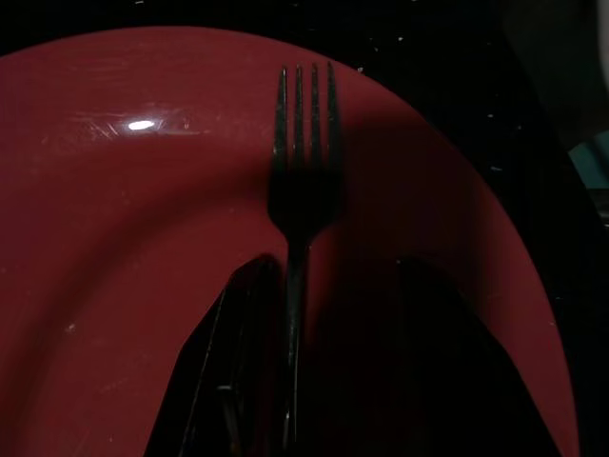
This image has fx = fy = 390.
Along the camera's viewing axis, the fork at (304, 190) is 115mm out.
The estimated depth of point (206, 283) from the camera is 114mm.
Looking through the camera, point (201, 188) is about 121mm away.
